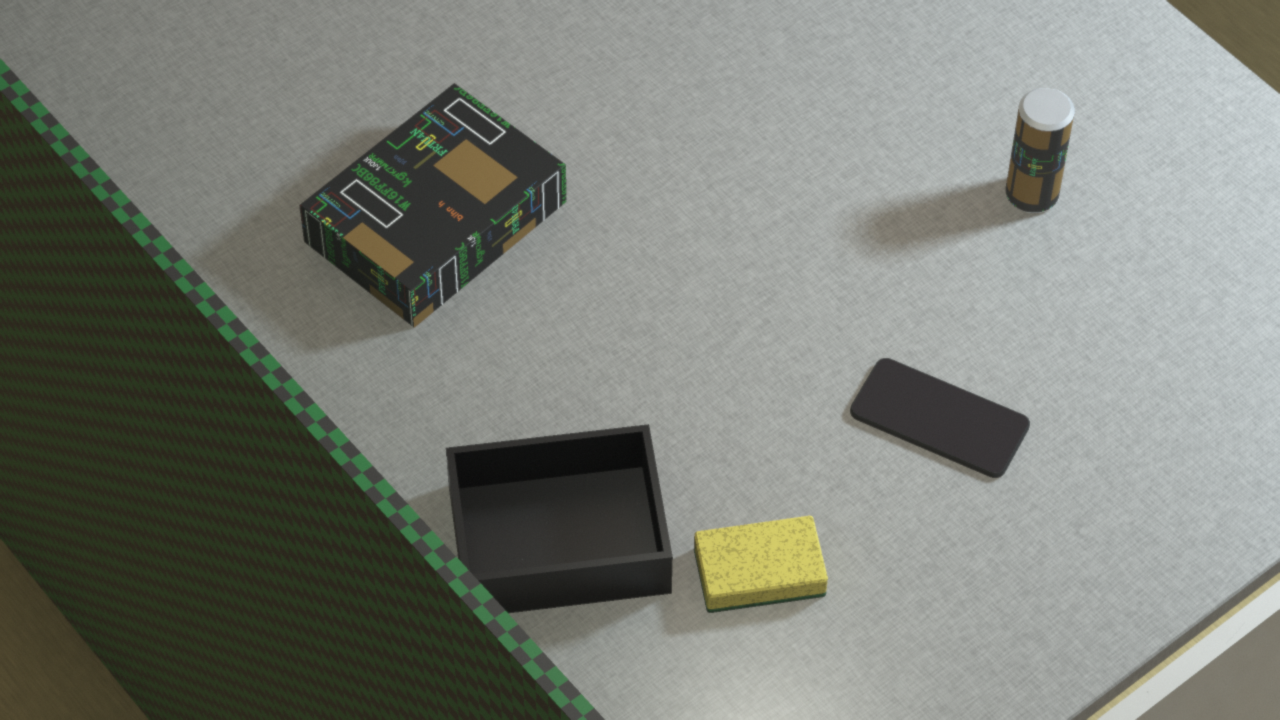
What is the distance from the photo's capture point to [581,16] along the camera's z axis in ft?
10.58

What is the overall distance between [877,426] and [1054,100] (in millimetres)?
360

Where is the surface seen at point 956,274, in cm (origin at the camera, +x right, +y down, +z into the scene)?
(30.6, -8.3, 303.5)

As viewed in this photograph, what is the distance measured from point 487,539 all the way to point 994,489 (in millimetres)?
468

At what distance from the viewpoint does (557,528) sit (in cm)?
285.8

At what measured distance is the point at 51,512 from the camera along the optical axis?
3478 millimetres

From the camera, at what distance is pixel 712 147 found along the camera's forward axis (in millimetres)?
3126

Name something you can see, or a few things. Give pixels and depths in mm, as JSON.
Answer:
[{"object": "phone", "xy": [940, 417], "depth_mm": 2927}, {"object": "sponge", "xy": [760, 564], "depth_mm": 2807}]

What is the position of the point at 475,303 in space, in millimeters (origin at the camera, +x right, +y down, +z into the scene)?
(-158, -54, 3010)

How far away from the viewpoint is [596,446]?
2.86 meters

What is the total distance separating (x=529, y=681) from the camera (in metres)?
2.40

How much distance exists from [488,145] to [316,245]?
0.19 meters

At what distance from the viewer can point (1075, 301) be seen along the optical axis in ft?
9.90

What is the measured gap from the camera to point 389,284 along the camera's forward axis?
2.97m

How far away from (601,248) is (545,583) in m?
0.41

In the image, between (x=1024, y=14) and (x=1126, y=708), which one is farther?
(x=1024, y=14)

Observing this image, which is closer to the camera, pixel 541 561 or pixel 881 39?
pixel 541 561

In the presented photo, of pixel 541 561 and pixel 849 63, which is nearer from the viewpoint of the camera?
pixel 541 561
